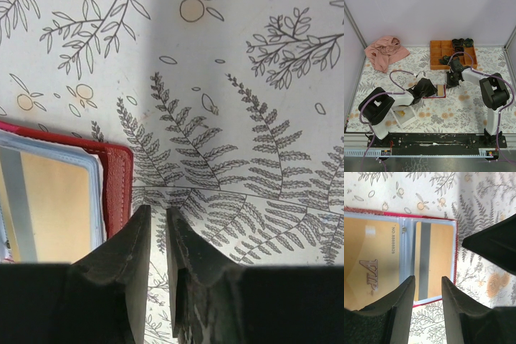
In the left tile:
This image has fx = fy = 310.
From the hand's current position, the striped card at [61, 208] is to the left.
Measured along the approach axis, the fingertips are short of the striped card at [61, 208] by 0.6 cm.
